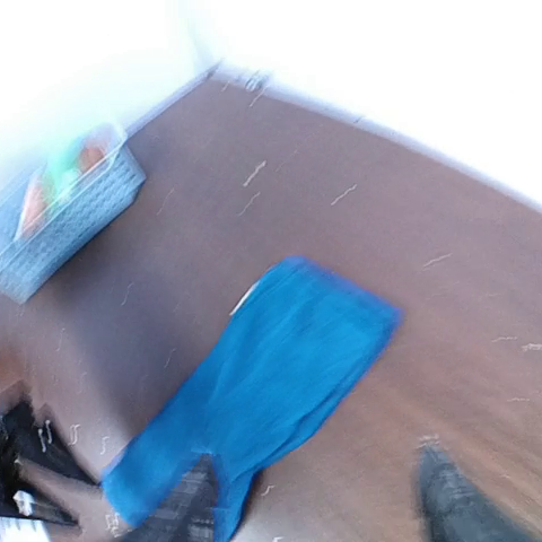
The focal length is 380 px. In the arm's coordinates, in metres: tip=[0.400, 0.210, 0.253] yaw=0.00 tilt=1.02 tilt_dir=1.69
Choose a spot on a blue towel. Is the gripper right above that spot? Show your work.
Blue towel: pixel (309, 332)
Going straight down, the gripper lands at: (375, 487)
Error right in the picture: about -0.054 m
Error up in the picture: about 0.152 m
Picture right, in the arm's axes = (cos(yaw), sin(yaw)) = (cos(0.00), sin(0.00)) = (1.000, 0.000)
Picture up, in the arm's axes = (-sin(yaw), cos(yaw)) = (0.000, 1.000)
Move = error right * picture right + error up * picture up = -0.054 * (1.000, 0.000) + 0.152 * (0.000, 1.000) = (-0.054, 0.152) m
Goal = tip + move = (0.400, 0.210) + (-0.054, 0.152) = (0.346, 0.362) m
Distance to move = sqrt((-0.054)^2 + 0.152^2) = 0.161 m
Lined up (within 0.02 m)? 0.161 >= 0.02, so no
